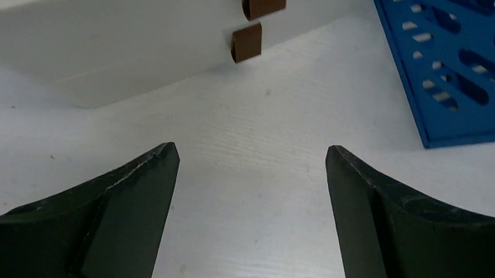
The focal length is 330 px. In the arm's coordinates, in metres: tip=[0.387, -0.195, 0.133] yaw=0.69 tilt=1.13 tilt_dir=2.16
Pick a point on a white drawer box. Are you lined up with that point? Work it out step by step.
White drawer box: pixel (127, 36)
Where the gripper would land, going straight down: (225, 169)
Error right in the image ≈ -0.059 m
Error up in the image ≈ 0.055 m
Image right, in the arm's axes = (cos(yaw), sin(yaw)) = (cos(0.69), sin(0.69)) = (0.771, 0.637)
Image up, in the arm's axes = (-sin(yaw), cos(yaw)) = (-0.637, 0.771)
Move = error right × image right + error up × image up = -0.059 × (0.771, 0.637) + 0.055 × (-0.637, 0.771) = (-0.081, 0.005) m
Goal = tip + move = (0.387, -0.195) + (-0.081, 0.005) = (0.306, -0.190) m
Length of the move = √((-0.081)² + 0.005²) = 0.081 m
Lined up (within 0.02 m)? 0.081 ≥ 0.02, so no
